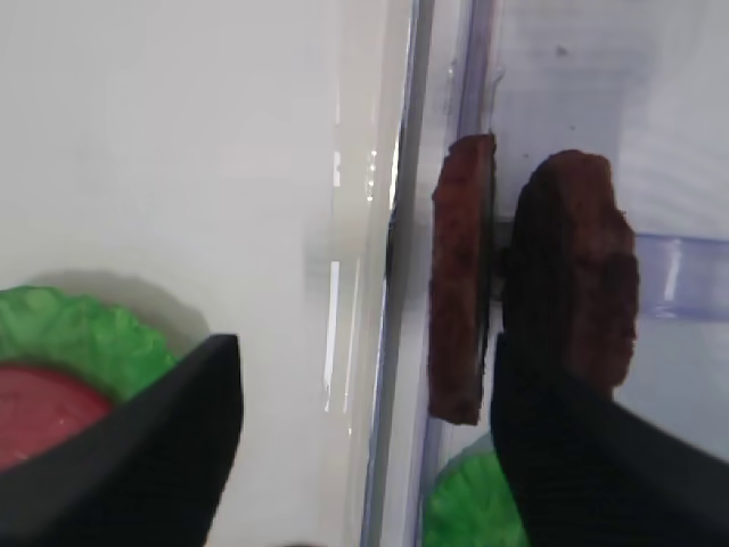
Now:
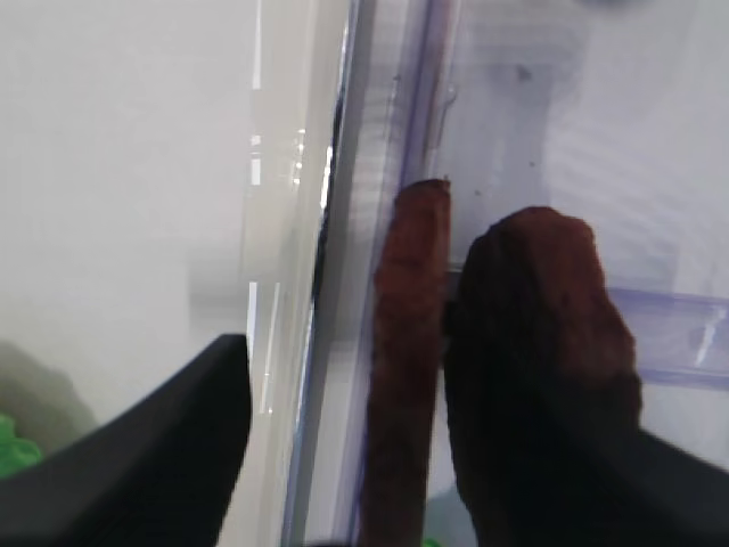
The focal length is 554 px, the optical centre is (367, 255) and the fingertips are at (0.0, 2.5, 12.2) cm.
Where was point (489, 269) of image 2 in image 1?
[530, 207]
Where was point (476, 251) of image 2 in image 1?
[522, 198]
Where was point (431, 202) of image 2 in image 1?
[475, 142]
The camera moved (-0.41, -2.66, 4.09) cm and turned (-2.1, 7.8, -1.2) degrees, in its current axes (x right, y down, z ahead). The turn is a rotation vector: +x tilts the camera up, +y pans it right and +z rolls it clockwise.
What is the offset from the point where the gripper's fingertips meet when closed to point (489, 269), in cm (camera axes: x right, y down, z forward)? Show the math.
Match in image 1: (530, 207)
Lens distortion: small
Corrected for the turn = (530, 207) rotated by (2.1, -7.8, 1.2) degrees = (452, 191)
Shift in y = 191 - 269 = -78 px
Pixels from centre = 191 - 255 = -64 px
Depth = (focal length * move down - pixels from centre * move ahead) / shift = (554 * (-2.66) - (-64) * 4.09) / (-78) = (-1473.64 - (-261.76)) / (-78) = -1211.88 / (-78) = 15.5 cm
Right of the camera = (x - centre x) * depth / focal length = (489 - 367) * 15.5 / 554 = 3.4 cm
Down from the camera = (y - centre y) * depth / focal length = (269 - 255) * 15.5 / 554 = 0.4 cm
Offset = (right, down, depth) - fingertips = (3.4, 0.4, 15.5) - (0.0, 2.5, 12.2) = (3.4, -2.1, 3.3) cm
Would the fingertips close on that exact spot? no
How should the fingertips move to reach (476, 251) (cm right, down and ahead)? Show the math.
Match in image 1: (522, 198)
Lens distortion: small
Corrected for the turn = (522, 198) rotated by (2.1, -7.8, 1.2) degrees = (445, 182)
Shift in y = 182 - 251 = -69 px
Pixels from centre = 182 - 255 = -73 px
Depth = (focal length * move down - pixels from centre * move ahead) / shift = (554 * (-2.66) - (-73) * 4.09) / (-69) = (-1473.64 - (-298.57)) / (-69) = -1175.07 / (-69) = 17.0 cm
Right of the camera = (x - centre x) * depth / focal length = (476 - 367) * 17.0 / 554 = 3.3 cm
Down from the camera = (y - centre y) * depth / focal length = (251 - 255) * 17.0 / 554 = -0.1 cm
Offset = (right, down, depth) - fingertips = (3.3, -0.1, 17.0) - (0.0, 2.5, 12.2) = (3.3, -2.6, 4.8) cm
Would the fingertips close on that exact spot? no
